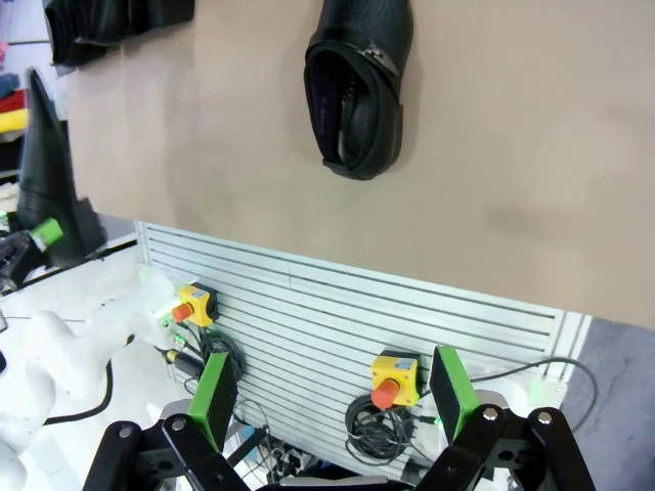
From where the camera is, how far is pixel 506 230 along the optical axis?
361 mm

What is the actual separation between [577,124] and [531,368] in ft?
1.297

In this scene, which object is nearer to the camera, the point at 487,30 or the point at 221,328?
the point at 487,30

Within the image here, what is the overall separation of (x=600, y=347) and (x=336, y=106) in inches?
51.84

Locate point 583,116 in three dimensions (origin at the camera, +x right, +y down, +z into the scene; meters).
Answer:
(0.246, -0.132, 0.281)

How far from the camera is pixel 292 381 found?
2.676 ft

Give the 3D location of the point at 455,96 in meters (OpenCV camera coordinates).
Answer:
(0.130, -0.159, 0.341)

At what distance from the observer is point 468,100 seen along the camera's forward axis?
0.336 m

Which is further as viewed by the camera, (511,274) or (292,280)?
(292,280)

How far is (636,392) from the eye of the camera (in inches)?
40.33

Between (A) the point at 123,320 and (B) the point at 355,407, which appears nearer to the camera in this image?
(B) the point at 355,407

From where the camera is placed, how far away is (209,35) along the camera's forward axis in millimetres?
460

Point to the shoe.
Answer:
(358, 88)

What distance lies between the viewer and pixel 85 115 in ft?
2.277

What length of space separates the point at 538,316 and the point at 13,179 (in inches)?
82.09

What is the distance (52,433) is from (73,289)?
48.65 inches

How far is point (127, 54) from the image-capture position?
1.843 feet

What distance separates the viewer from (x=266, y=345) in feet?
2.678
